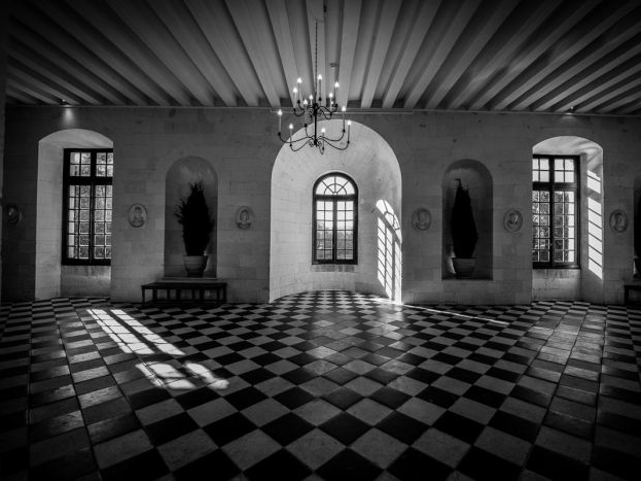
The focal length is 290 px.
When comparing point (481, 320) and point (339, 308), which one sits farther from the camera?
point (339, 308)

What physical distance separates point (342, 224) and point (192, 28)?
516 cm

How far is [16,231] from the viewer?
638cm

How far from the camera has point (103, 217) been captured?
7.08 m

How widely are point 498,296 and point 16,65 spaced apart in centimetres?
924

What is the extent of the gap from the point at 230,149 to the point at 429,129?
4.08m

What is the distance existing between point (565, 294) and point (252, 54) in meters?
7.77

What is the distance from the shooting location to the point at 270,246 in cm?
600

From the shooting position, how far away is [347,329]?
4.13 meters

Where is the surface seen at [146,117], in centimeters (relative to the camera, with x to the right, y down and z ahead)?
(-353, -250, 617)

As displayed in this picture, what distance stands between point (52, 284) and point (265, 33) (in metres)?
6.93

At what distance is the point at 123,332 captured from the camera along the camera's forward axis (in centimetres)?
408

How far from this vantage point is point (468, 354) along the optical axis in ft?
10.3

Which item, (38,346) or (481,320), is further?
(481,320)

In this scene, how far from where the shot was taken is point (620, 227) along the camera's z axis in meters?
5.76

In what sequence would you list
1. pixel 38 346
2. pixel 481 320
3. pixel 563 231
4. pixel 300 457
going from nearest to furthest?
pixel 300 457 < pixel 38 346 < pixel 481 320 < pixel 563 231

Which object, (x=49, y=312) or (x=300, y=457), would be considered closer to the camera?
(x=300, y=457)

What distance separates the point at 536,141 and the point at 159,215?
26.0 ft

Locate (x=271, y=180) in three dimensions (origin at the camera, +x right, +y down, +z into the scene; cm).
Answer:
(-98, -121, 598)

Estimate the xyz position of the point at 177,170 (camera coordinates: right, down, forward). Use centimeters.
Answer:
(-301, -148, 636)

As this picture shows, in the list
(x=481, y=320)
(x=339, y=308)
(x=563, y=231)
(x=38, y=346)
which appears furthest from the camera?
(x=563, y=231)

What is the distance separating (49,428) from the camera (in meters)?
2.00

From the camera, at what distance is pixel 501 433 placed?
1.84m
